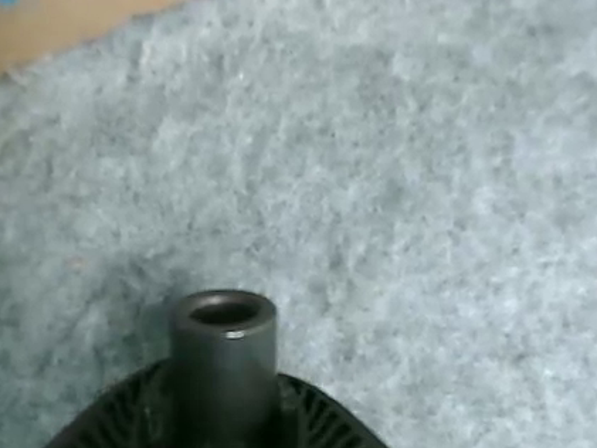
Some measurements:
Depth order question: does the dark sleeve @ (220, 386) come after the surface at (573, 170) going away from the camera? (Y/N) N
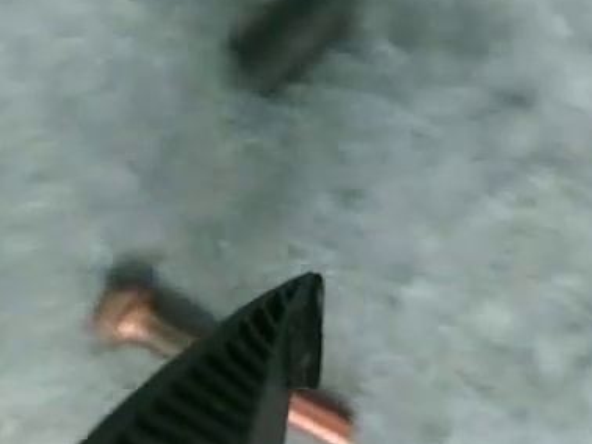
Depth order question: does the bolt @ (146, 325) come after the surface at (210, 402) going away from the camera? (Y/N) Y
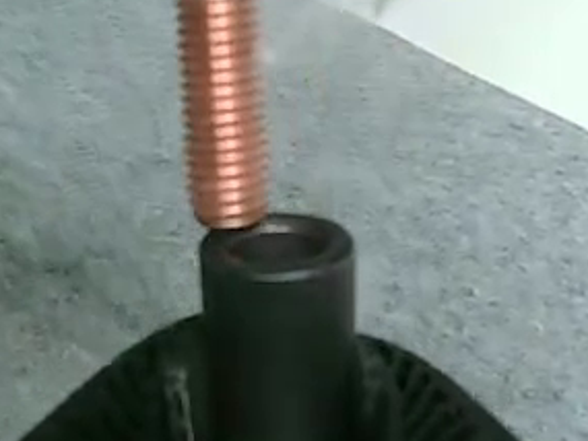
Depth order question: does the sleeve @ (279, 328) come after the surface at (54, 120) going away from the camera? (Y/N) N
